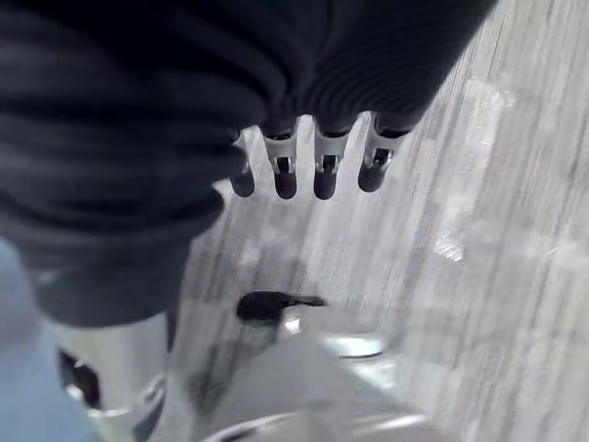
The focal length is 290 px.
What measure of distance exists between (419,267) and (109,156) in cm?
62.3

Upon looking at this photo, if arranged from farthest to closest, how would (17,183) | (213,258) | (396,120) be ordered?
(213,258)
(396,120)
(17,183)

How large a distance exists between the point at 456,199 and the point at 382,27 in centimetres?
62.8

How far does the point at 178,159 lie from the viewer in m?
0.06

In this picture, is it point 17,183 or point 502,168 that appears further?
point 502,168

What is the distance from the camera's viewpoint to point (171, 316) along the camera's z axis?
106mm

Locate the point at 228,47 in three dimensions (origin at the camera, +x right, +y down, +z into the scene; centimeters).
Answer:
(-1.0, -3.4, 5.4)

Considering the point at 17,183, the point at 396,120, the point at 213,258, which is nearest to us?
the point at 17,183

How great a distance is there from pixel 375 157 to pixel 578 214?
0.75m

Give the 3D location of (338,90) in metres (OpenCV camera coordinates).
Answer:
(0.016, -0.040, 0.081)

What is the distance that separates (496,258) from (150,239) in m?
0.72

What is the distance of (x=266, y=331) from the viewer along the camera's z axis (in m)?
0.56

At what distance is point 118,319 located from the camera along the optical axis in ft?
0.25

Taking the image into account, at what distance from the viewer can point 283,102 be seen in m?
0.09

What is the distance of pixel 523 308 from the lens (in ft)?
1.99

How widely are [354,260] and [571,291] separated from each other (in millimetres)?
488

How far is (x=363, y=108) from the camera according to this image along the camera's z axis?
0.09 m

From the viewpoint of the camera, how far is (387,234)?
58.2cm

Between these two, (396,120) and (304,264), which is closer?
(396,120)

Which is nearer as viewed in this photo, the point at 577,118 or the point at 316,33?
the point at 316,33

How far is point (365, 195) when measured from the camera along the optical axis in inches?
22.70

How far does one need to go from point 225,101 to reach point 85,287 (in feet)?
0.17

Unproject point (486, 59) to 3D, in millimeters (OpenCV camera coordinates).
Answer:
(419, -355, 588)
